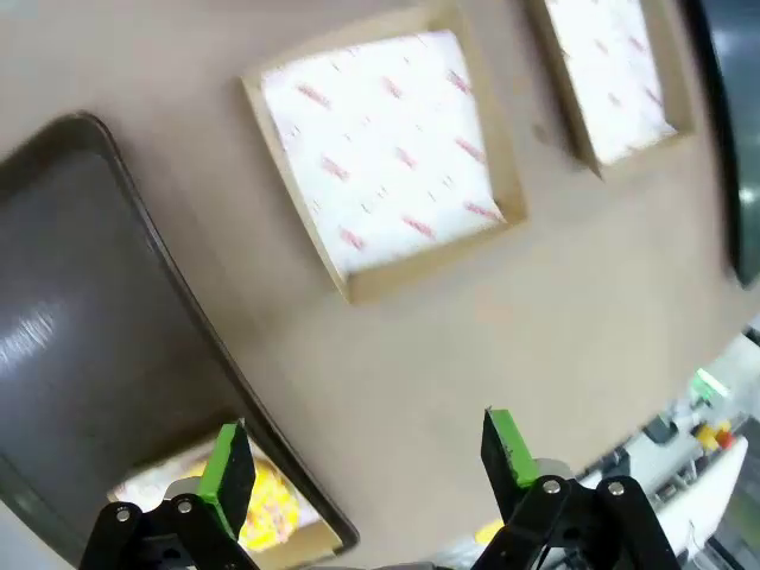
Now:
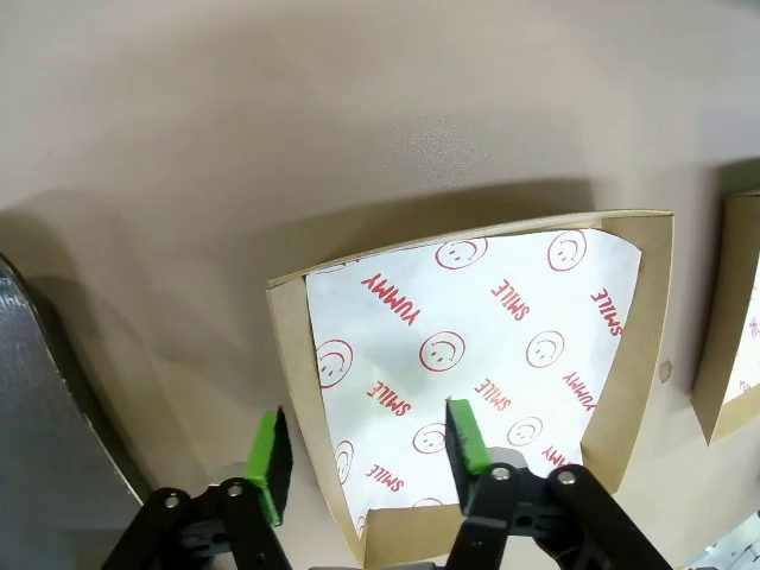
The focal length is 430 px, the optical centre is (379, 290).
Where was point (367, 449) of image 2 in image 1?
[329, 212]
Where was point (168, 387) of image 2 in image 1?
[188, 196]
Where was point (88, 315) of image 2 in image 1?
[132, 160]
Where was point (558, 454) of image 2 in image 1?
[478, 206]
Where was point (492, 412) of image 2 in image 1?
[408, 170]
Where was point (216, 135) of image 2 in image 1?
[201, 35]
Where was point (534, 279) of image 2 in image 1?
[401, 72]
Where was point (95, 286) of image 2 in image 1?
[137, 139]
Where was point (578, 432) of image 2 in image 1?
[487, 186]
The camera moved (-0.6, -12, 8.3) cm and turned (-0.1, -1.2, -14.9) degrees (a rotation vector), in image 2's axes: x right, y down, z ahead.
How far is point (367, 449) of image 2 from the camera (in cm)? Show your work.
Match in image 1: (329, 212)
Lens distortion: too large to triangulate
Estimated depth ≈ 17.3 cm
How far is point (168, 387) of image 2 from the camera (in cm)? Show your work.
Match in image 1: (188, 196)
Lens distortion: too large to triangulate
Estimated depth ≈ 15.1 cm
